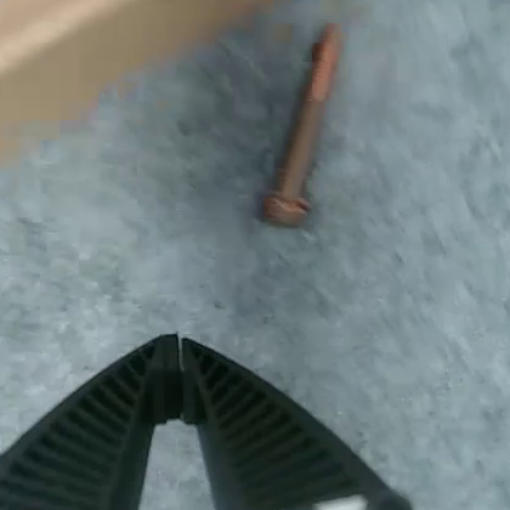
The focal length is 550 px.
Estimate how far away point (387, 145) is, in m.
0.21
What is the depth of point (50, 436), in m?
0.09
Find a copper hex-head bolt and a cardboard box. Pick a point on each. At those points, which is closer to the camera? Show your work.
Copper hex-head bolt: pixel (285, 208), depth ≈ 19.4 cm
Cardboard box: pixel (108, 22), depth ≈ 15.1 cm
Compare the depths: 15.1 < 19.4
Closer: cardboard box
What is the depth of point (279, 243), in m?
0.21
